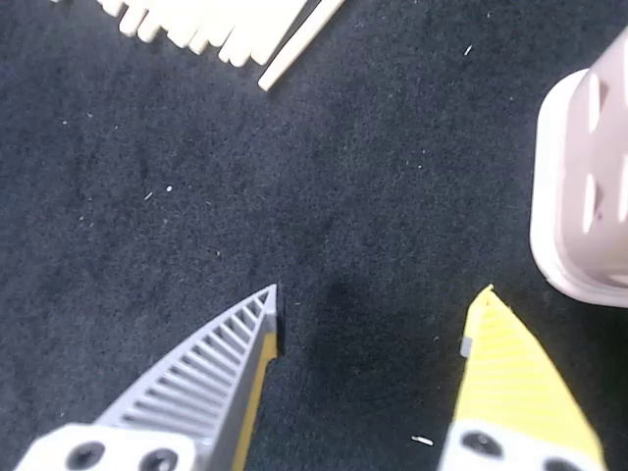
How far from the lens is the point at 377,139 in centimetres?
15.9

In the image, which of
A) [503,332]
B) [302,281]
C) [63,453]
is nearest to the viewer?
[63,453]

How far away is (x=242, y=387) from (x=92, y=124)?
13.1 centimetres

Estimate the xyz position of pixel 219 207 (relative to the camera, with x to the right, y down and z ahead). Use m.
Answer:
(-0.035, -0.010, 0.163)

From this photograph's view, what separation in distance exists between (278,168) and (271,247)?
0.096ft

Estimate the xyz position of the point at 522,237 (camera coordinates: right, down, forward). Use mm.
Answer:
(70, 1, 148)

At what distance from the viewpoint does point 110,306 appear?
0.534 ft

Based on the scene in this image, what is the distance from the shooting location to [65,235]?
16.9 cm

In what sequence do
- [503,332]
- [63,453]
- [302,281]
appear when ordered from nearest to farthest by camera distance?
[63,453], [503,332], [302,281]

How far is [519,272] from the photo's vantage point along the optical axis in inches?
5.78

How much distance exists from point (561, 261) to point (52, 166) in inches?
7.31

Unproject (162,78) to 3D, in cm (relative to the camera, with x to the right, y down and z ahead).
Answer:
(-5.9, -6.1, 17.4)

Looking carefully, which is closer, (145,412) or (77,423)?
(145,412)

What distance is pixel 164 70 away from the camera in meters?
0.174

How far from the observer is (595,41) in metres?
0.155

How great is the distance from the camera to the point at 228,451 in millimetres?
84

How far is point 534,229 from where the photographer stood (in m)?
0.146

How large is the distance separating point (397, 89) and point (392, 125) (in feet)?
0.044

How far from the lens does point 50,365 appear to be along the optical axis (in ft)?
0.532

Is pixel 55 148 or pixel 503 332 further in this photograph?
pixel 55 148

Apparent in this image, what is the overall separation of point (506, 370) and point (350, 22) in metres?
0.133

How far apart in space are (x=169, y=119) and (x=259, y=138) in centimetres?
3.7

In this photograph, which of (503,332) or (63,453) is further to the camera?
(503,332)
